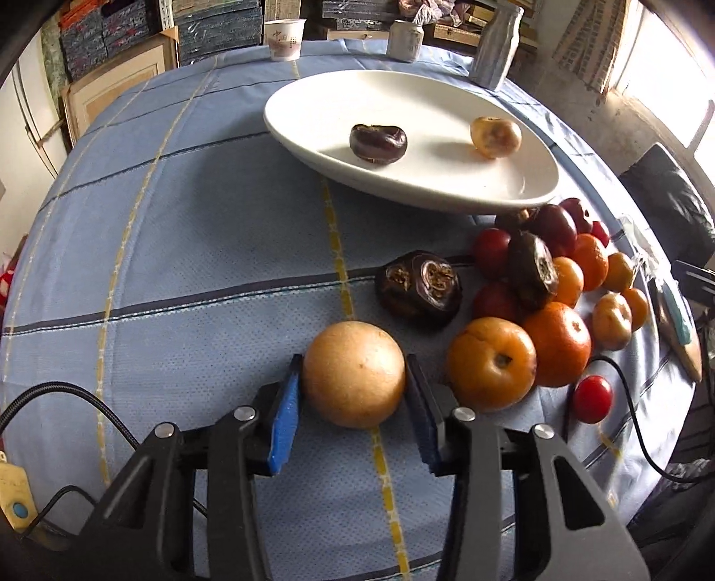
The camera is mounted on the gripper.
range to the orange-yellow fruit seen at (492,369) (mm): 102
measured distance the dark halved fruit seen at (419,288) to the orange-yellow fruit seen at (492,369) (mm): 50
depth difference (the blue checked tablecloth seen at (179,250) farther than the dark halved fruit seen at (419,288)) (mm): 22
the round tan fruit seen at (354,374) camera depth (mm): 97
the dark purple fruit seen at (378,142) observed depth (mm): 159
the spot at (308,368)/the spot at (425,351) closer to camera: spot at (308,368)
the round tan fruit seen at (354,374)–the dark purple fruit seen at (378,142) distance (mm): 143
